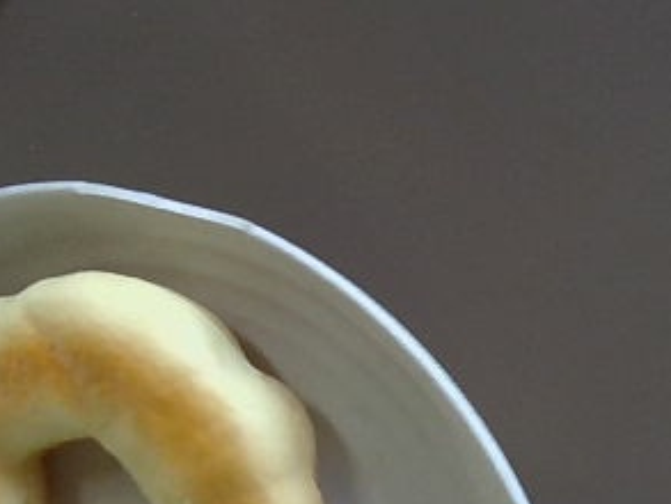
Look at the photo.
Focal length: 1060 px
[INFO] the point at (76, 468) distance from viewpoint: 22.6 centimeters
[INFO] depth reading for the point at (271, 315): 20.3 centimeters
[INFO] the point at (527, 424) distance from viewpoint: 35.8 centimeters
